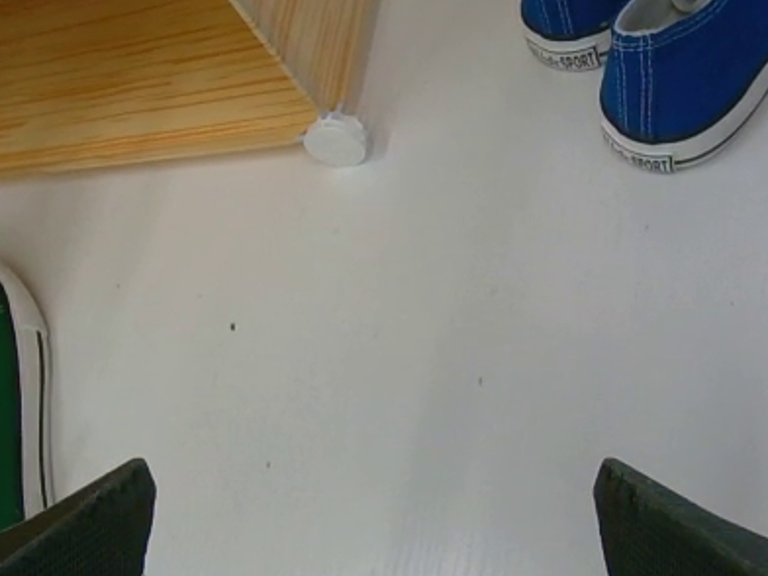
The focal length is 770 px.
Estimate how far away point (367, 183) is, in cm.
44.0
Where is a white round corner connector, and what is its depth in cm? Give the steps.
Pixel: (337, 140)
Endpoints: (304, 139), (369, 139)
Span in the image = 369 − 304 = 65 px
Actual span ≈ 3.7 cm
Distance from the camera = focal length × actual span / span in the image = 770 × 3.7 / 65 = 43.8 cm
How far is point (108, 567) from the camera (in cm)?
12.3
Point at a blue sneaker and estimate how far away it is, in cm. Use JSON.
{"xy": [694, 61], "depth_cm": 32.2}
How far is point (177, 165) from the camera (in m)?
0.509
